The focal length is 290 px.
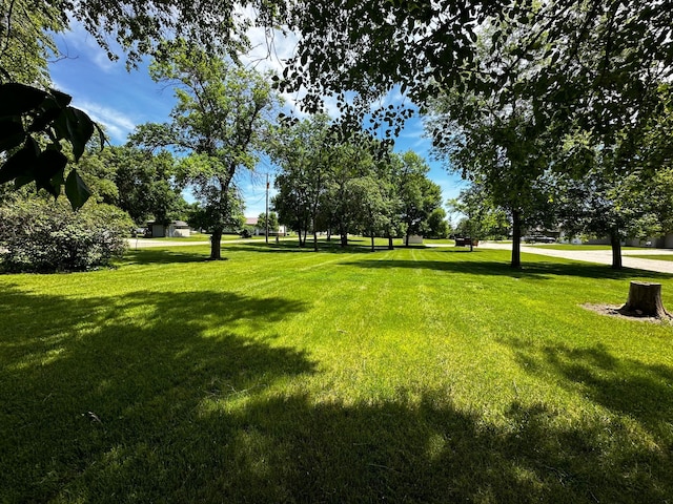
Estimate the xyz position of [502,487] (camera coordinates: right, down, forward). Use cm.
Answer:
(118, 168, 208)

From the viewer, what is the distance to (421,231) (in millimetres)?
38875

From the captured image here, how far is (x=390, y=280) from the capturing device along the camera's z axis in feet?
34.1

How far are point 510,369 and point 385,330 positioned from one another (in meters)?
1.95

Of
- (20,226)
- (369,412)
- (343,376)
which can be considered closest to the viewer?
(369,412)

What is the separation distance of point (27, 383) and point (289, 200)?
32.8 m

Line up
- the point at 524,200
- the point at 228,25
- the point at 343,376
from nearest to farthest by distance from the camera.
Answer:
the point at 343,376, the point at 524,200, the point at 228,25

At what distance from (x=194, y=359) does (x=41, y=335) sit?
275 cm

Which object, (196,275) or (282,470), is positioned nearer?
(282,470)

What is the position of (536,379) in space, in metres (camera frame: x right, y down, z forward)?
(2.44, 1.56, 3.58)

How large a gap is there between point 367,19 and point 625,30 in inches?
123

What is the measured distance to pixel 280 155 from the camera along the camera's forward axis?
61.5ft

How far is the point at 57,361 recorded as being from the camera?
147 inches

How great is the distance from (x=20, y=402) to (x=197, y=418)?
5.91ft

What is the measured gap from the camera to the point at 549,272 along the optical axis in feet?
45.8

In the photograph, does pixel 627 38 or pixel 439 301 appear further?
pixel 439 301

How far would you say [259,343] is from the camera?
4.51 m

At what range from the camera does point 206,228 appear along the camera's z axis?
15852 millimetres

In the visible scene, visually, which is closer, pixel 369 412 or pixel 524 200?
pixel 369 412

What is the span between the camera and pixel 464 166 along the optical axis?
4629mm

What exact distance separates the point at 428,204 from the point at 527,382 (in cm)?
3943

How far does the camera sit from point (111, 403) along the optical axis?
2893 mm

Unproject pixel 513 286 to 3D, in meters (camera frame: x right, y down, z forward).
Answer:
(5.91, 1.14, 9.79)
